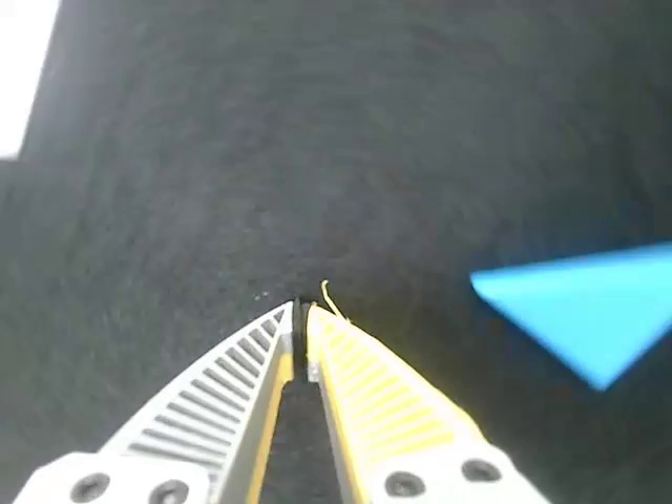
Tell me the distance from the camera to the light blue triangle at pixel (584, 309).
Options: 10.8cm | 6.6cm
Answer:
10.8cm
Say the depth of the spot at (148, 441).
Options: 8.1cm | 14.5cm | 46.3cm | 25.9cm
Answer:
8.1cm
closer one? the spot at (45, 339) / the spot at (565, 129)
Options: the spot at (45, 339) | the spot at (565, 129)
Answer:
the spot at (565, 129)
